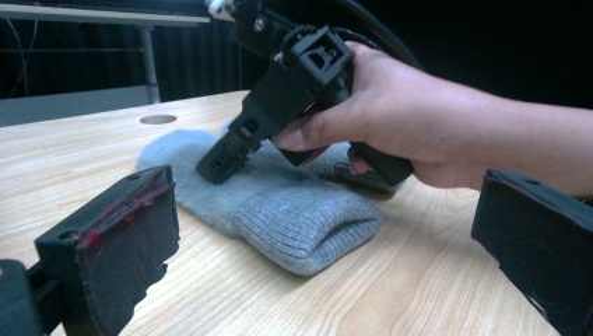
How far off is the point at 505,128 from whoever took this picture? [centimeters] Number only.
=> 16.3
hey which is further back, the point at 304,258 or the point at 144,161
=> point at 144,161
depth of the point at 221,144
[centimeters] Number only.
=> 21.2
